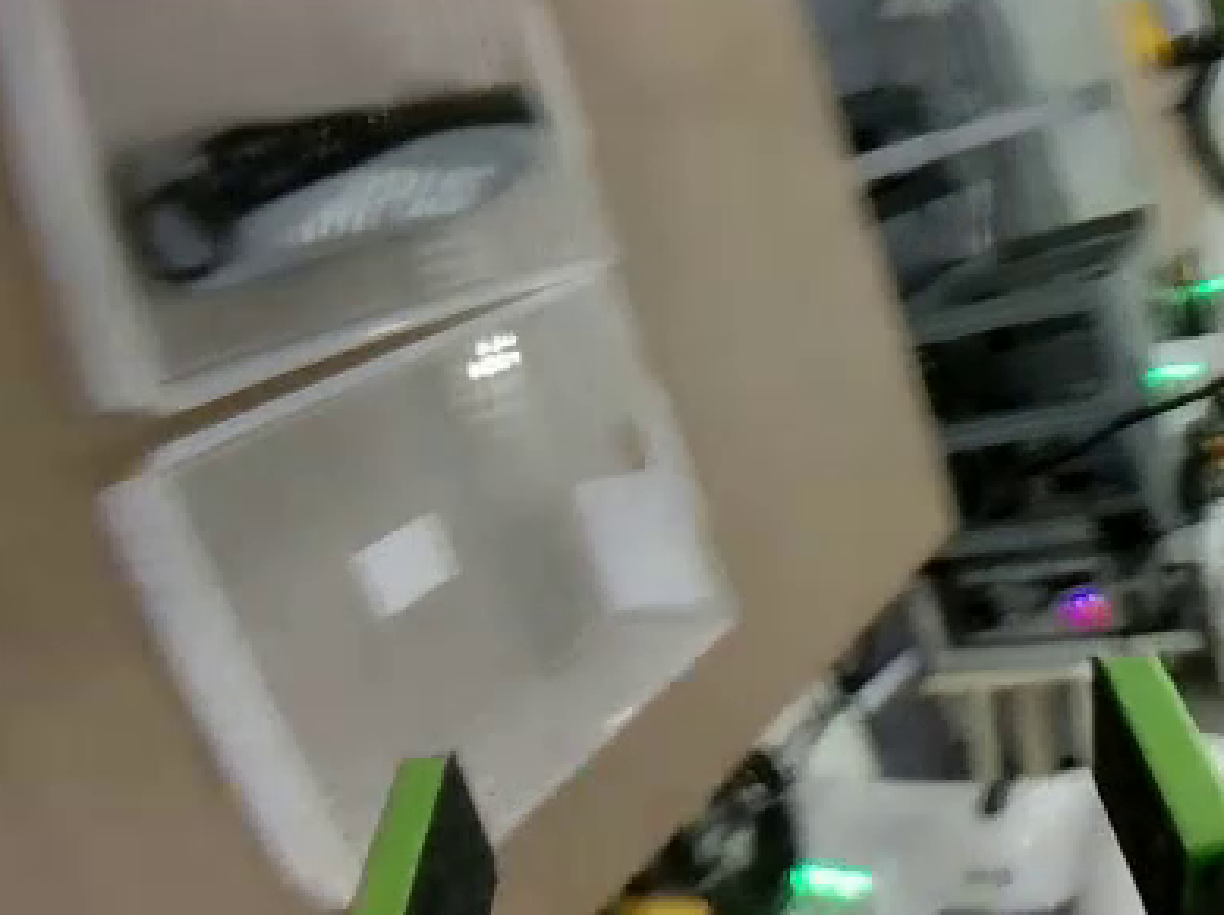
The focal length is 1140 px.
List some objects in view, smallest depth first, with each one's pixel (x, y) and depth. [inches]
black handheld tool: [231, 205], 16.2 in
clear plastic container: [482, 542], 23.1 in

